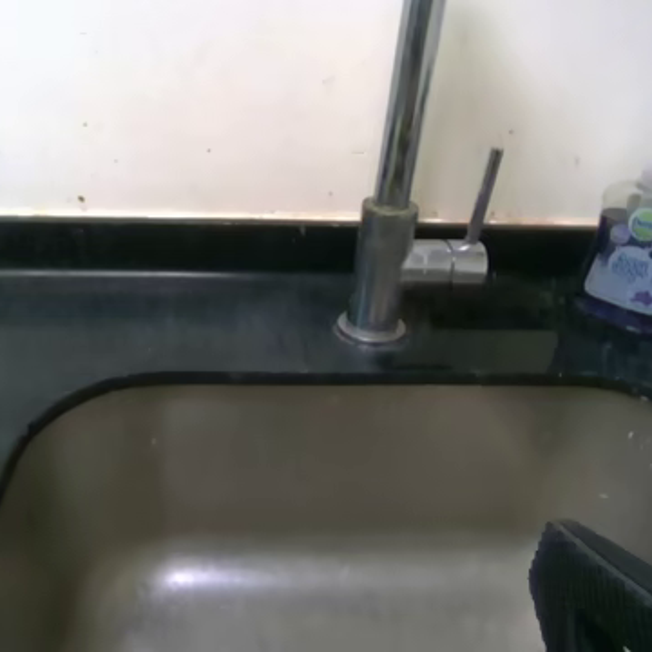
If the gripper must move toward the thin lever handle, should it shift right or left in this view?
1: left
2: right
2: right

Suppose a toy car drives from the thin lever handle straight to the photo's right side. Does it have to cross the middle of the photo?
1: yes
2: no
2: no

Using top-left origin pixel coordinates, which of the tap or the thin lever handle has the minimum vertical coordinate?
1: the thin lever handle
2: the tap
1: the thin lever handle

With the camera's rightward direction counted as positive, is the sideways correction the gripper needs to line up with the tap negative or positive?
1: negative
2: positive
2: positive

